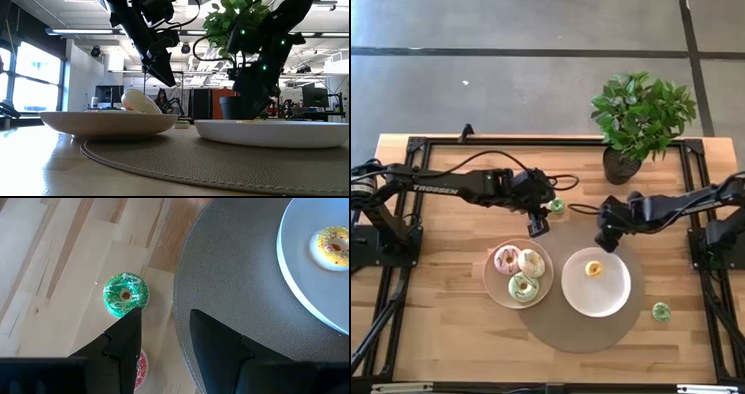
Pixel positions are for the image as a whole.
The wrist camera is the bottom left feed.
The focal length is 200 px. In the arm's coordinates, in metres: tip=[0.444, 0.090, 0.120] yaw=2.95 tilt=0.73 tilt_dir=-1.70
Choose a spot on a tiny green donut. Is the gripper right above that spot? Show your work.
Tiny green donut: pixel (125, 293)
Spot straight below the gripper: (168, 340)
Gap right in the picture ≈ -0.044 m
Gap up in the picture ≈ 0.048 m
Picture right, in the arm's axes = (cos(yaw), sin(yaw)) = (cos(2.95), sin(2.95)) = (-0.982, 0.190)
Picture up, in the arm's axes = (-sin(yaw), cos(yaw)) = (-0.190, -0.982)
Move = gap right × picture right + gap up × picture up = -0.044 × (-0.982, 0.190) + 0.048 × (-0.190, -0.982) = (0.034, -0.055) m
Target = tip + move = (0.444, 0.090) + (0.034, -0.055) = (0.478, 0.035) m
Distance to move = √(0.034² + (-0.055)²) = 0.065 m
Lined up (within 0.02 m)? 0.065 ≥ 0.02, so no
